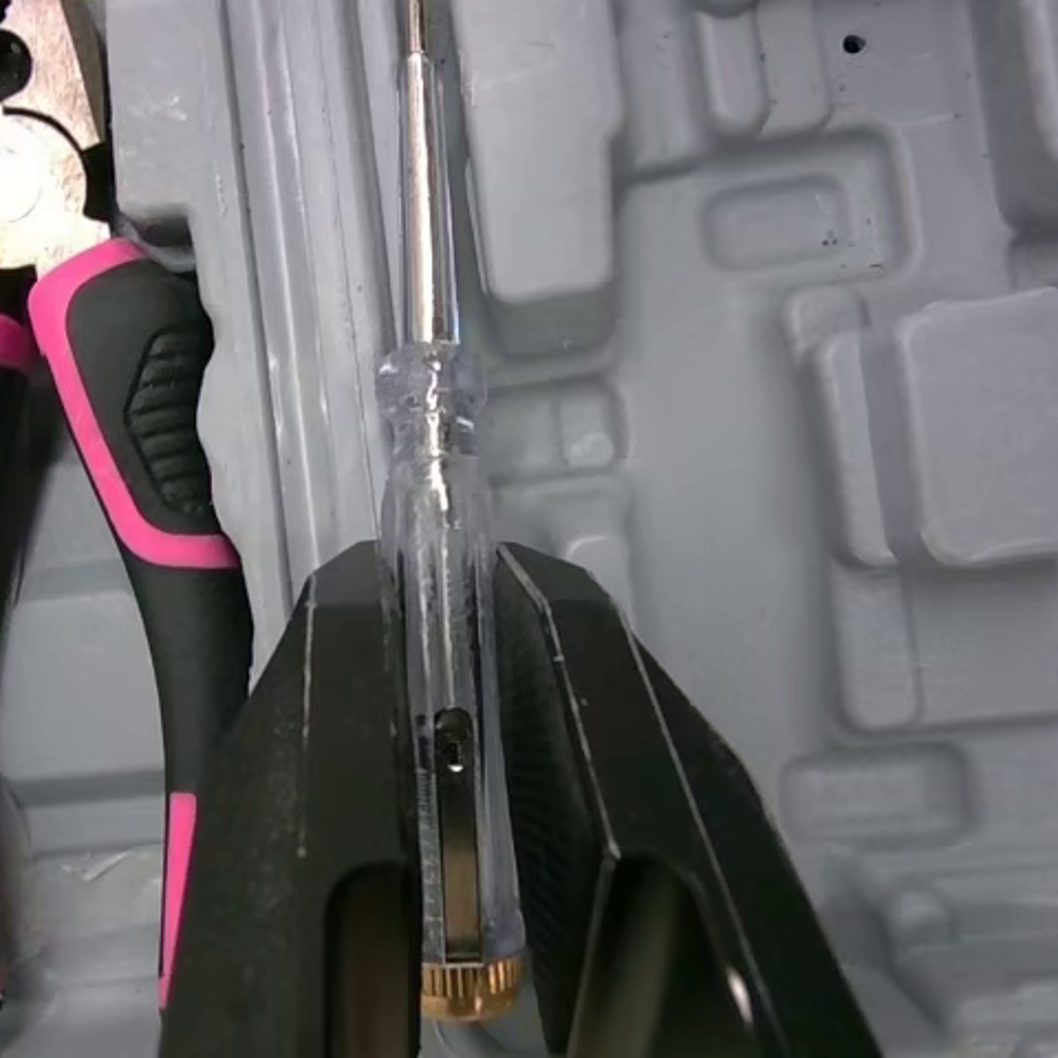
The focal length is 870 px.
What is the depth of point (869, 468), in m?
0.099
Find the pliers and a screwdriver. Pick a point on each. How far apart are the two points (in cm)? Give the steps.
Pliers: at (7, 122), depth ≈ 11.7 cm
Screwdriver: at (439, 549), depth ≈ 9.8 cm
Gap in the image plane ≈ 8.2 cm
Depth gap = 11.7 - 9.8 = 1.9 cm
Distance = √(gap in the image plane² + depth gap²) = √(8.2² + 1.9²) = 8.4 cm
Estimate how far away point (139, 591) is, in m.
0.112
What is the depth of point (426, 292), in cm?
10.6
